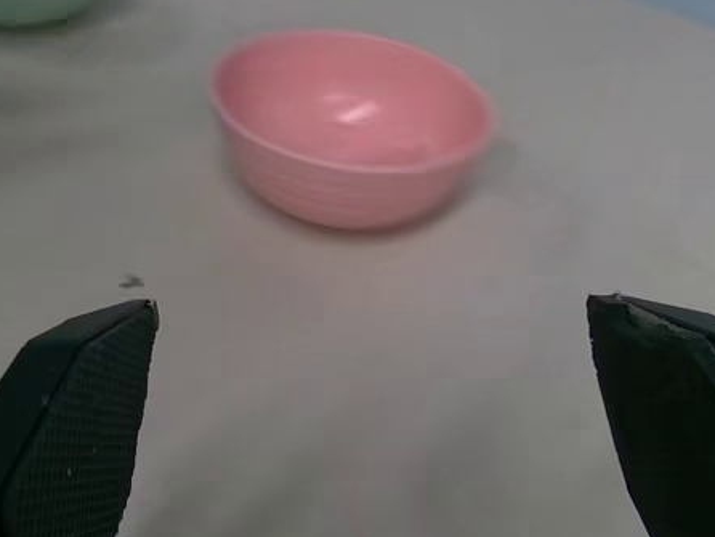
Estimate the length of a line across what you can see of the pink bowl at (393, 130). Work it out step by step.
Physical size: about 12.3 cm
Edge pixels: (223, 130), (492, 130)
Size in the image = 492 - 223 = 269 px
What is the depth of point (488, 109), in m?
0.306
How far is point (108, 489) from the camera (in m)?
0.080
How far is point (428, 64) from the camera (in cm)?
34.1
